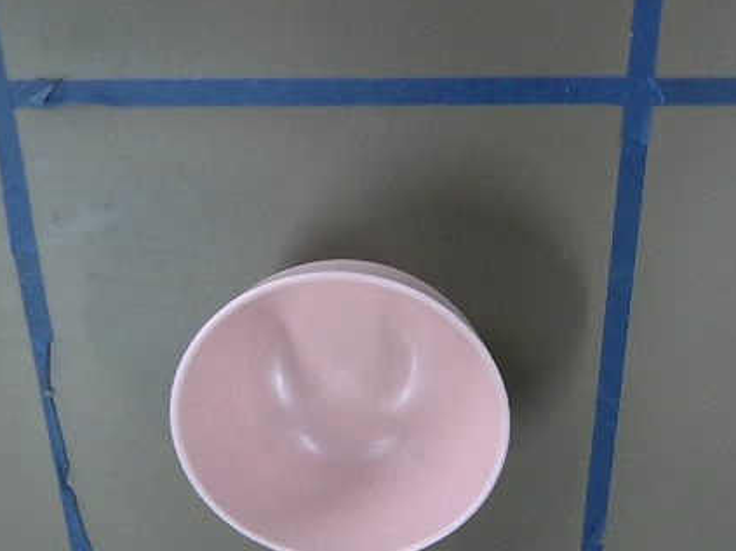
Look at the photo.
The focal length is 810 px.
Operator: which is deeper the surface at (26, 398) or the surface at (514, 39)
1) the surface at (26, 398) 2) the surface at (514, 39)
Robot: 1)
Operator: Depth-wise, which is further back, the surface at (44, 496) or the surface at (244, 358)?
1) the surface at (44, 496) 2) the surface at (244, 358)
Robot: 1)
Operator: For the log: distance between the surface at (44, 496) and the surface at (220, 497)?
1) 0.232 metres 2) 0.116 metres 3) 0.463 metres 4) 0.926 metres
Robot: 2)
Operator: I'm wondering how far the surface at (514, 39) is from the surface at (244, 358).
1) 0.080 metres 2) 0.306 metres 3) 0.041 metres 4) 0.157 metres
Robot: 4)
Operator: Quick one: depth of the surface at (220, 497)?
1) 0.300 metres 2) 0.579 metres
Robot: 1)
Operator: Tell me how far into the scene the surface at (552, 381) sits, measured from the camera.
1) 0.086 metres 2) 0.331 metres 3) 0.211 metres 4) 0.135 metres
Robot: 2)
